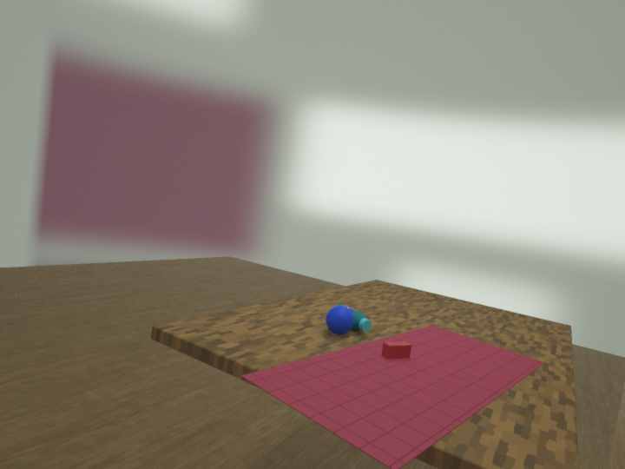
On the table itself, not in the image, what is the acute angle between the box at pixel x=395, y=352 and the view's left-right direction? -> approximately 26 deg
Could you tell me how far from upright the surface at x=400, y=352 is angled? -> approximately 0 deg
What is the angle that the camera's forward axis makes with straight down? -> approximately 86 deg
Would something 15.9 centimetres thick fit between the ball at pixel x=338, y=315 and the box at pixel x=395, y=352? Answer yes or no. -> no
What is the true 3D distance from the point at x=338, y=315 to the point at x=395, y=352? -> approximately 15.5 centimetres
